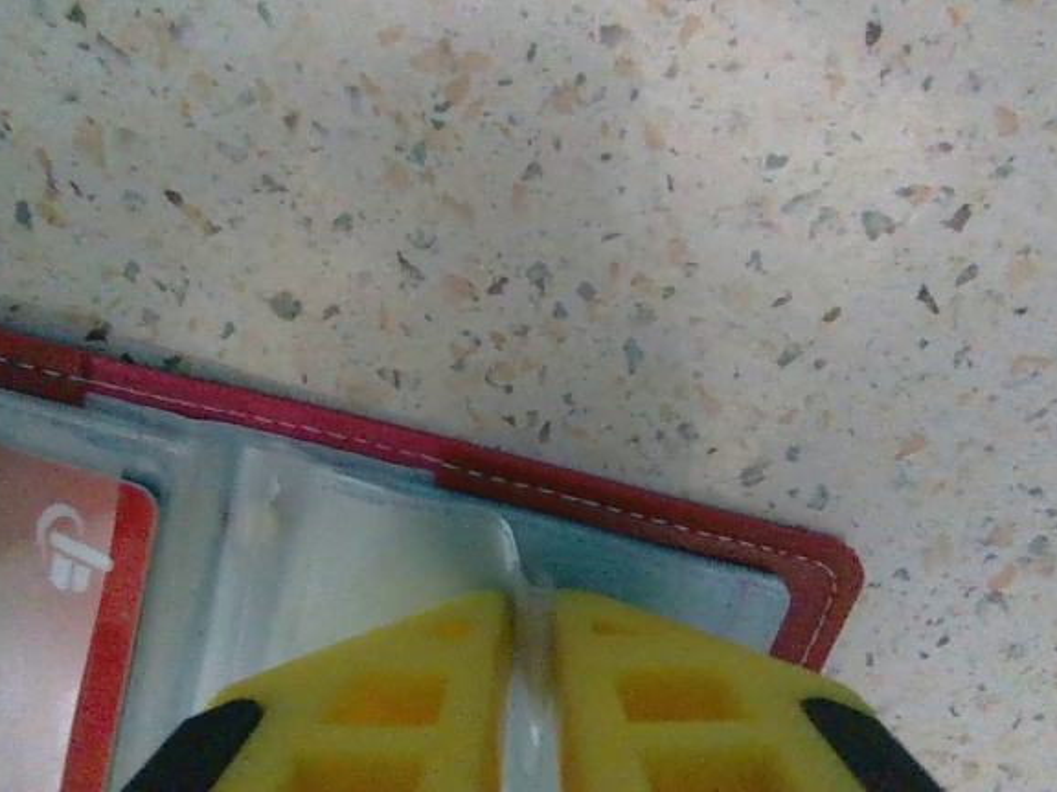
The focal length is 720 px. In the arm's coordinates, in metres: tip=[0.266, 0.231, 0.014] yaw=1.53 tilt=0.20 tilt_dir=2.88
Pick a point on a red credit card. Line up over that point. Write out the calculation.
Red credit card: at (37, 543)
Spot straight below the gripper: (526, 625)
Error right in the image ≈ -0.056 m
Error up in the image ≈ 0.018 m
Image right, in the arm's axes = (cos(yaw), sin(yaw)) = (cos(1.53), sin(1.53)) = (0.041, 0.999)
Image up, in the arm's axes = (-sin(yaw), cos(yaw)) = (-0.999, 0.041)
Move = error right × image right + error up × image up = -0.056 × (0.041, 0.999) + 0.018 × (-0.999, 0.041) = (-0.020, -0.055) m
Target = tip + move = (0.266, 0.231) + (-0.020, -0.055) = (0.246, 0.176) m
Distance to move = √((-0.020)² + (-0.055)²) = 0.059 m
Lined up already (within 0.02 m)? 0.059 ≥ 0.02, so no
